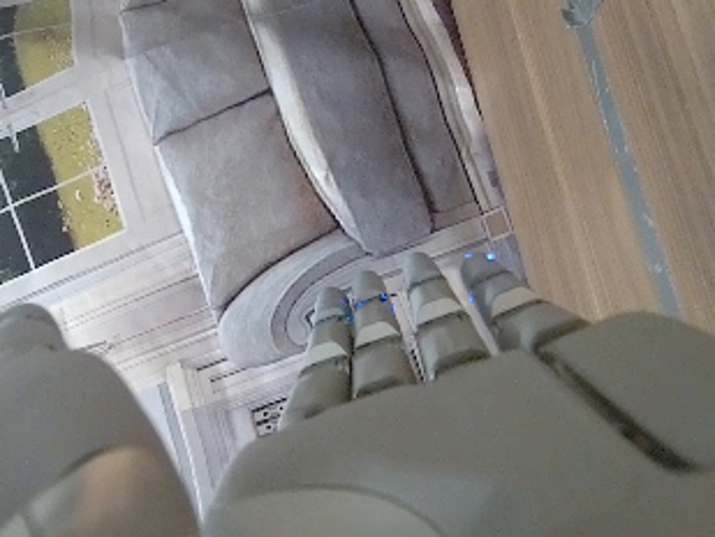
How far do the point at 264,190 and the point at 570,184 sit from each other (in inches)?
12.14

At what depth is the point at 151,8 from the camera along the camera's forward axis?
608mm

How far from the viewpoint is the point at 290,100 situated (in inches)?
21.66

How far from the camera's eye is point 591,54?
0.291 meters

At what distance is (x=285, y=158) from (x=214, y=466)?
312mm

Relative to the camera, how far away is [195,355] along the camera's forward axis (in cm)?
54.9

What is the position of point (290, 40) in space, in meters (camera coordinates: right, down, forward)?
(-0.078, -0.236, 0.571)

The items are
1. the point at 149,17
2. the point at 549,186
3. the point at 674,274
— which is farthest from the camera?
the point at 149,17

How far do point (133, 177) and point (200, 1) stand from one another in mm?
220

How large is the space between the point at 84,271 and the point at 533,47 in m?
0.500

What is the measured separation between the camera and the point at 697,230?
0.236 meters

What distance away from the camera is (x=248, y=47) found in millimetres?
570

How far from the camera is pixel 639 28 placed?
241 millimetres

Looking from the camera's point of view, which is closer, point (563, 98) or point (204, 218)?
point (563, 98)

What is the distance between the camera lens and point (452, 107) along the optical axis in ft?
1.830

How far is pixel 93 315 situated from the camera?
1.850 feet

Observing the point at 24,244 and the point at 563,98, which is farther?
the point at 24,244

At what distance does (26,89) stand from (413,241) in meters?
0.479

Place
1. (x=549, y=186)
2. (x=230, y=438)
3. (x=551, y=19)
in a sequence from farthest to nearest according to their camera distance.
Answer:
(x=230, y=438)
(x=549, y=186)
(x=551, y=19)

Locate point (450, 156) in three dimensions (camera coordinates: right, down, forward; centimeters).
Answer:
(9.5, -10.9, 55.4)

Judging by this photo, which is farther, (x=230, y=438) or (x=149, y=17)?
(x=149, y=17)

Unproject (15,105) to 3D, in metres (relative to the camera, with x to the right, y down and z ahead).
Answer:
(-0.406, -0.177, 0.569)

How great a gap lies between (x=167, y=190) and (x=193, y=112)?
8.6cm
